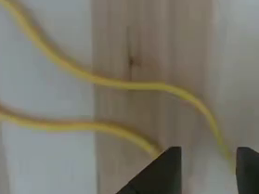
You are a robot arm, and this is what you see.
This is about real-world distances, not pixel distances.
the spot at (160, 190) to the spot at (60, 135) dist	6.2 centimetres.
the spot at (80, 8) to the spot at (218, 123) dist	6.2 centimetres.
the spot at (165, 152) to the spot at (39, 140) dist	5.3 centimetres.
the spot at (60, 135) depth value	12.2 centimetres.
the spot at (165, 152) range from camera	9.8 centimetres.
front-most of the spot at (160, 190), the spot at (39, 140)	The spot at (160, 190).
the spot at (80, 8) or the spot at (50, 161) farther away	The spot at (50, 161).
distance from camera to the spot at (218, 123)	10.8 centimetres.
